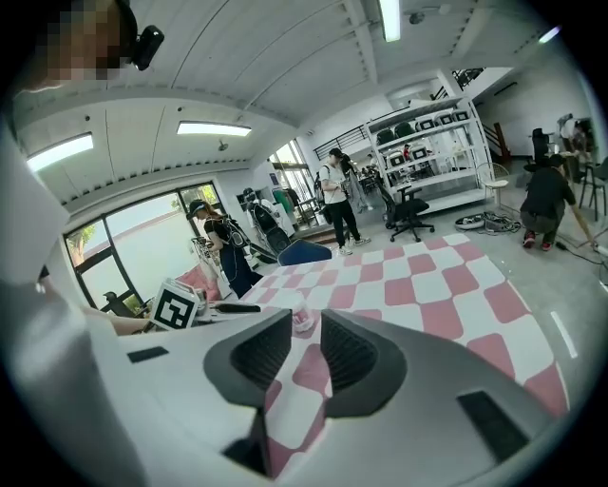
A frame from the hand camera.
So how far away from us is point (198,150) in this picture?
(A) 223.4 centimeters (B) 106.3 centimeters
(A)
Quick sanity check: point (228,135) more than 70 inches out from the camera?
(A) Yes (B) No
(A)
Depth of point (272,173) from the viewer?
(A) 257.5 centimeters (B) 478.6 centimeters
(B)
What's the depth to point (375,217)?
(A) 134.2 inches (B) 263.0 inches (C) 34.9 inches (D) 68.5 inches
(A)
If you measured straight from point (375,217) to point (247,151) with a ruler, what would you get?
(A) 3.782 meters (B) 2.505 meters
(A)
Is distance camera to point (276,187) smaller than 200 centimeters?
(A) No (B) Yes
(A)
